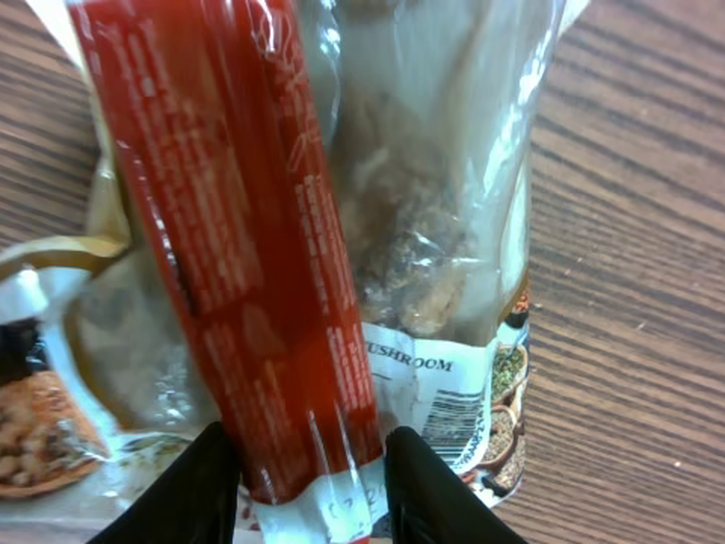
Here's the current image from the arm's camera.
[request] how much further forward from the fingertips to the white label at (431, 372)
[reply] Approx. 0.006 meters.
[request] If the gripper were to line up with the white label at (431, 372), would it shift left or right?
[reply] Right.
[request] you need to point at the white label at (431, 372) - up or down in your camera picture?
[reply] Up.
